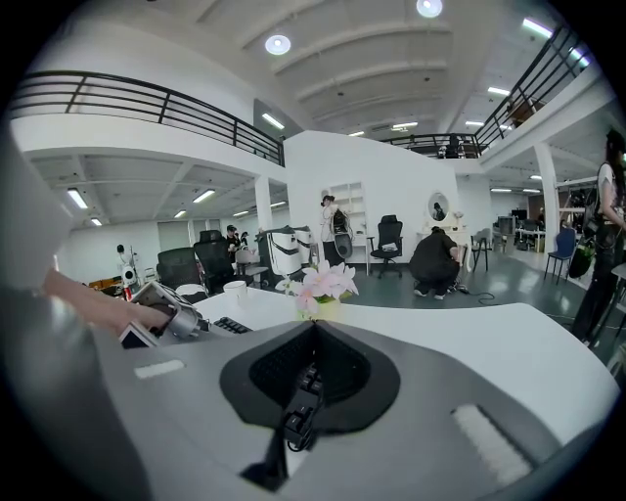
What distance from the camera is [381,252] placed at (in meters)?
2.559

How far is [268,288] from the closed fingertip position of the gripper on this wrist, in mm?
2699

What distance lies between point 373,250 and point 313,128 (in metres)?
5.495

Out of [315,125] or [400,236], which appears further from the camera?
[315,125]

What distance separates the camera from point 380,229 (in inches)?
109.18

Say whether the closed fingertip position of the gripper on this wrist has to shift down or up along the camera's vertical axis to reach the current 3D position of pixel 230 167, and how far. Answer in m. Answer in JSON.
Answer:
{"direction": "up", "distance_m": 1.545}

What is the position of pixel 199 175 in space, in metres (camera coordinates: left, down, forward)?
(2.673, -1.657, 2.654)

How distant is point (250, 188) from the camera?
3.684 m

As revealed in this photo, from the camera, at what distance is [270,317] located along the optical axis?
421mm

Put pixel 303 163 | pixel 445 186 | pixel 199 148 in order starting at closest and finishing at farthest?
pixel 199 148 → pixel 445 186 → pixel 303 163

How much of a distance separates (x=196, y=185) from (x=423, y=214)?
16.865ft

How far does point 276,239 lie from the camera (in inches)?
97.87

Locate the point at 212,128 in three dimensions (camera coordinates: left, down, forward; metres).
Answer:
(1.969, -2.278, 2.005)

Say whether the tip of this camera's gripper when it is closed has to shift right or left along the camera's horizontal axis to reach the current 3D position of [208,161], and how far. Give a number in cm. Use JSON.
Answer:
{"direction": "left", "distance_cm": 177.9}

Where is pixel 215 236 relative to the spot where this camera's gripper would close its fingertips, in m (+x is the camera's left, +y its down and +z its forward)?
(1.386, -0.217, 1.713)

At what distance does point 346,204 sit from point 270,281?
215.2 centimetres

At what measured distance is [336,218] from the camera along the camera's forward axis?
2.483 metres

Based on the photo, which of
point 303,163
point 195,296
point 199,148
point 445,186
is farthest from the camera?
point 303,163

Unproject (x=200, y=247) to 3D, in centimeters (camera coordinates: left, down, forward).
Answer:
(149.4, -1.4, 161.8)

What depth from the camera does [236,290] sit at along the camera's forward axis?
0.438 metres

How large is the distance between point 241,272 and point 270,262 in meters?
0.587

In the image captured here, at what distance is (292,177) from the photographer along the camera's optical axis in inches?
138.61

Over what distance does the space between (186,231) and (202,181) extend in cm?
316.0

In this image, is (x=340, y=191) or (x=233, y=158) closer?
(x=233, y=158)

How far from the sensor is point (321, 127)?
18.151ft

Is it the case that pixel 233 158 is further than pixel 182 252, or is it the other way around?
pixel 233 158

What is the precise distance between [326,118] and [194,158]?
558.4cm
